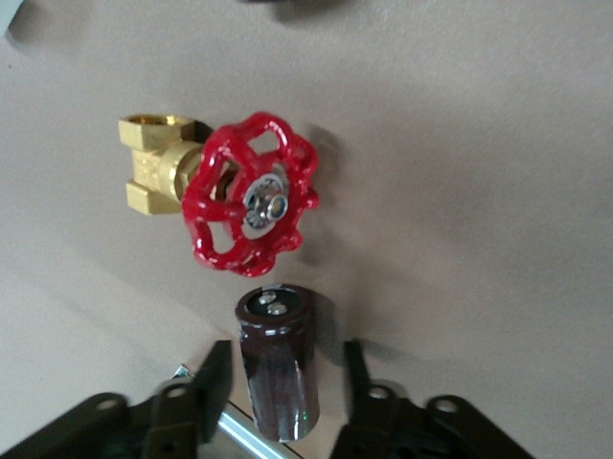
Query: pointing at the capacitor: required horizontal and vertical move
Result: 0.001 metres left and 0.018 metres up, roughly.
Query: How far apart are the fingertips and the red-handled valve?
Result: The gap is 0.091 metres.
